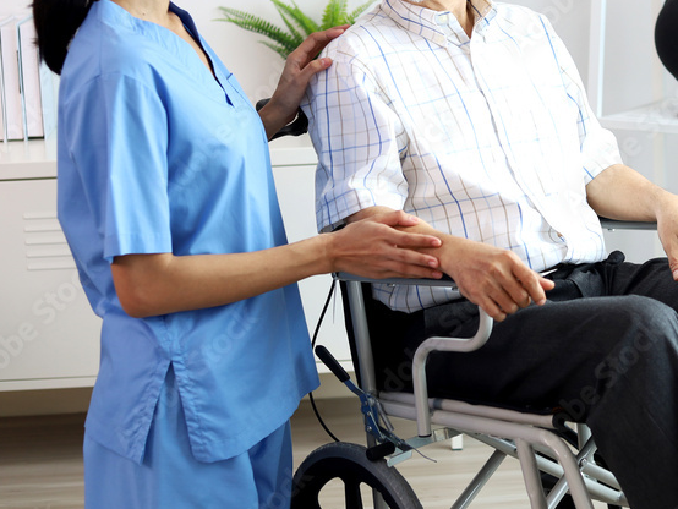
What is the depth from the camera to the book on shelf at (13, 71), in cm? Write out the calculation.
Edges: (10, 18), (15, 140)
Real size across the view ≈ 28.4 cm
Size in the image = √((15 - 10)² + (140 - 18)²) = 122 px
Focal length ≈ 1060 px
Depth = focal length · real size / size in the image = 1060 · 28.4 / 122 = 246.8 cm
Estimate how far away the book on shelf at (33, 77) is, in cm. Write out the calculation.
Edges: (26, 18), (36, 138)
Real size across the view ≈ 28.2 cm
Size in the image = √((36 - 26)² + (138 - 18)²) = 120 px
Depth = focal length · real size / size in the image = 1060 · 28.2 / 120 = 249.1 cm
